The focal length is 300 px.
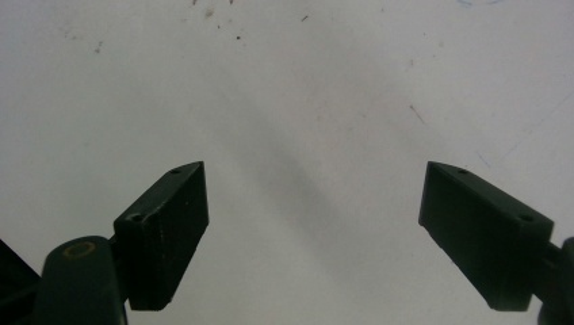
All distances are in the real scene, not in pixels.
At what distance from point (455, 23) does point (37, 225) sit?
282 mm

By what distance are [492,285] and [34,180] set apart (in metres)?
0.227

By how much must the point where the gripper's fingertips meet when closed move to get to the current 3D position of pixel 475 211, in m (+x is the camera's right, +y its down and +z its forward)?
(0.041, 0.007, -0.035)

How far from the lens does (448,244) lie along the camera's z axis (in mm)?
89

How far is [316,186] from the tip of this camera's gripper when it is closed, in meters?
0.070

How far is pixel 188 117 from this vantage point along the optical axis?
6.93 inches

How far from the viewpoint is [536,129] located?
18.4cm

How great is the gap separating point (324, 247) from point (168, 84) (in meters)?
0.137

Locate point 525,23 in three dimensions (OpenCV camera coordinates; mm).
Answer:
(147, -85, 180)

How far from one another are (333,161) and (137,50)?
0.134m

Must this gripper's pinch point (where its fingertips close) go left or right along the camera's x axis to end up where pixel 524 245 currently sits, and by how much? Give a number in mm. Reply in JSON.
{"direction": "right", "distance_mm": 44}

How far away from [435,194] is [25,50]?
22.7cm

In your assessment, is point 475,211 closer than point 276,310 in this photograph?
Yes

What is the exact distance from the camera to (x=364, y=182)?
182 mm

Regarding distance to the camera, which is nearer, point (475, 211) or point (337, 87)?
point (475, 211)

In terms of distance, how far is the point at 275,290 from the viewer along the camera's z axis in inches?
7.23

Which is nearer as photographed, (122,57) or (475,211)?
(475,211)

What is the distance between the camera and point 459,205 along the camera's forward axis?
0.274 ft

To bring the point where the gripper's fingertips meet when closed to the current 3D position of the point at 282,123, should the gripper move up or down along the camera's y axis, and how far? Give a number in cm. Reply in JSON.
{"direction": "up", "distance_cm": 3.0}

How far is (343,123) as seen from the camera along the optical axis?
0.179 m

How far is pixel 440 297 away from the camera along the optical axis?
0.188 m

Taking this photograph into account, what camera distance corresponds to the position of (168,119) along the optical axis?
176 mm

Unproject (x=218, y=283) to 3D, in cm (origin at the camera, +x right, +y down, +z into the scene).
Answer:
(-4.2, 7.5, 18.2)

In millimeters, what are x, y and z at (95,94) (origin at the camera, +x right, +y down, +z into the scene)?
(-113, -40, 173)

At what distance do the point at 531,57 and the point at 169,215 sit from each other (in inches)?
8.85
